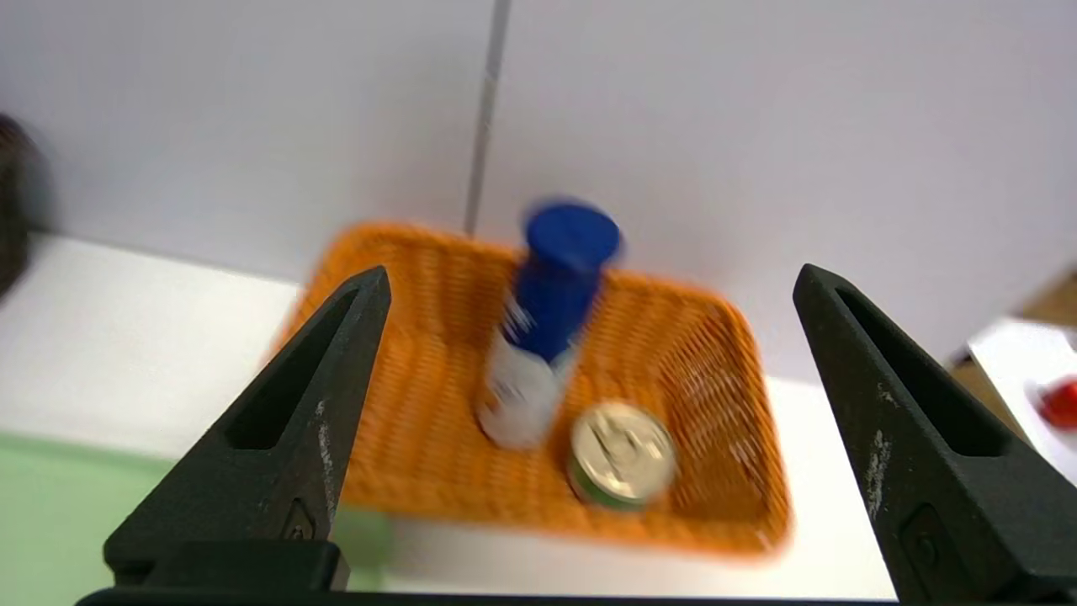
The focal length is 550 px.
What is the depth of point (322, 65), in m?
0.32
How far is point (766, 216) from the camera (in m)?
0.37
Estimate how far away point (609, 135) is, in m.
0.34
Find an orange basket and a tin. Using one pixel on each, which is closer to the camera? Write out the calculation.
Orange basket: pixel (667, 356), depth ≈ 43.2 cm
Tin: pixel (623, 461), depth ≈ 34.7 cm
Comparison: 34.7 < 43.2
Answer: tin
